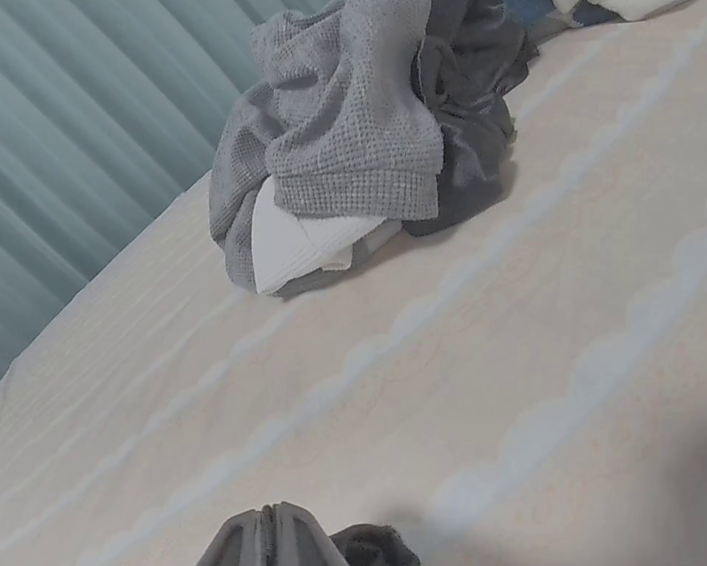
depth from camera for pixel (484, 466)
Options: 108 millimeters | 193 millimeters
108 millimeters
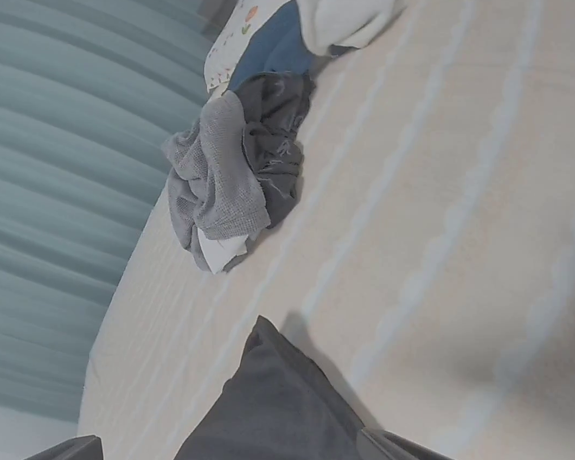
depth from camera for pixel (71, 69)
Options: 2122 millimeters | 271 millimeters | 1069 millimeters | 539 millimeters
1069 millimeters
